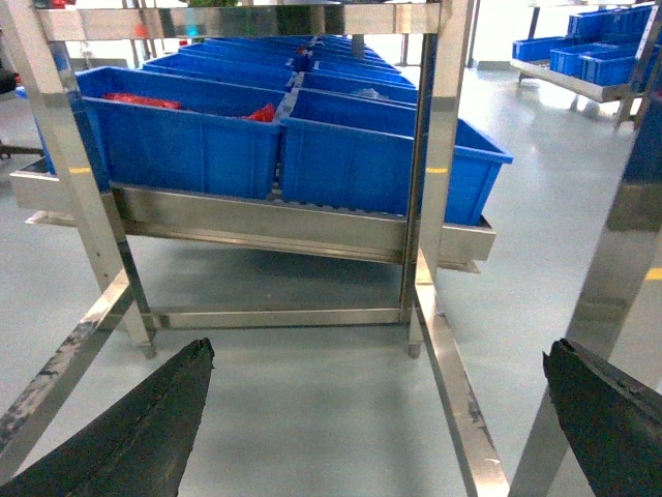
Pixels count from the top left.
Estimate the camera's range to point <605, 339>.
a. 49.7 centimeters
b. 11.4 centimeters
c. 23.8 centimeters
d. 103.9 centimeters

c

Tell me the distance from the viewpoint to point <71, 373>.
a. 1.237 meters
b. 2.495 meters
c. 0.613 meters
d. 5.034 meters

c

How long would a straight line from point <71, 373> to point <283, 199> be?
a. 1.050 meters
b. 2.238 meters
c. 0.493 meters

c

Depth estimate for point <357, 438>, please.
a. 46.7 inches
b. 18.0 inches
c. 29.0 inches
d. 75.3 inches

c

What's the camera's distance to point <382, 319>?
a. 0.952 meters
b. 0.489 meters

a

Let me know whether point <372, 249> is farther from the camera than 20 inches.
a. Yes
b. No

a

